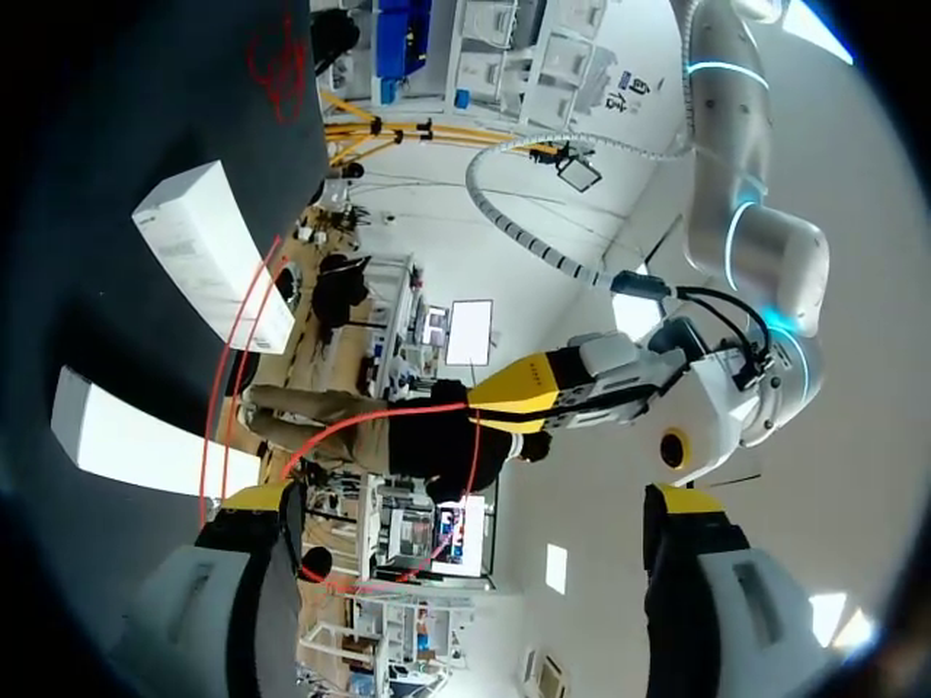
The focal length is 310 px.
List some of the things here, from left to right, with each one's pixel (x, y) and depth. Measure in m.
- yellow tripod stand: [355, 141], 1.369 m
- computer monitor: [458, 543], 1.863 m
- computer monitor: [470, 325], 2.643 m
- white storage bin: [550, 105], 1.256 m

